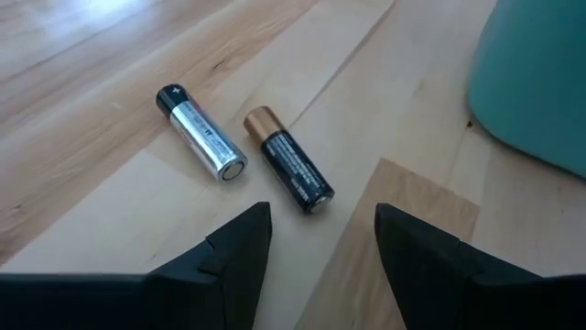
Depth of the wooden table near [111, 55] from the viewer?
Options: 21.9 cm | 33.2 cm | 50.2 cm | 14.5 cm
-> 14.5 cm
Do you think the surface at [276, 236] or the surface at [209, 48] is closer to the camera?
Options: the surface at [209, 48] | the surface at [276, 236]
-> the surface at [276, 236]
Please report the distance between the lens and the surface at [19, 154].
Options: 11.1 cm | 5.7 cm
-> 11.1 cm
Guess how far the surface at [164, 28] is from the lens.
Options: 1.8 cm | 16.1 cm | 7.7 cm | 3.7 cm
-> 16.1 cm
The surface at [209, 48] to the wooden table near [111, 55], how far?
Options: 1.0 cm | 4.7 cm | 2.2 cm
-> 4.7 cm
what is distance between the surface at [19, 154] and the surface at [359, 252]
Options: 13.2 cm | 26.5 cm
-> 13.2 cm
